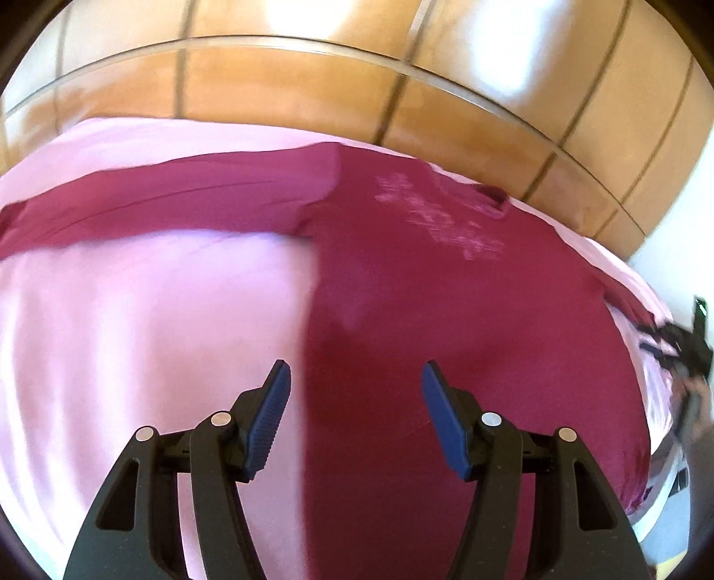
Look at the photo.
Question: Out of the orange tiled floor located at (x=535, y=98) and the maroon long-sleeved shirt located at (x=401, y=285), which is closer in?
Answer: The maroon long-sleeved shirt

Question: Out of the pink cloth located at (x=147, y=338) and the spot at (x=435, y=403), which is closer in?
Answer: The spot at (x=435, y=403)

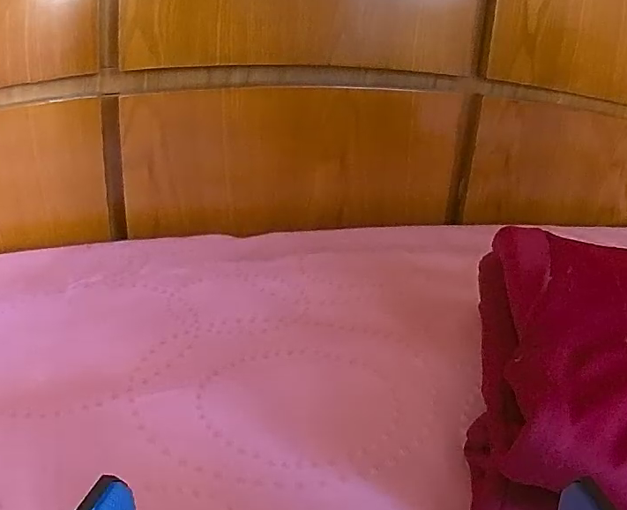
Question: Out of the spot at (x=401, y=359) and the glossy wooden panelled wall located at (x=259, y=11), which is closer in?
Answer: The spot at (x=401, y=359)

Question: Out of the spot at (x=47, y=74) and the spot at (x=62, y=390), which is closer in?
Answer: The spot at (x=62, y=390)

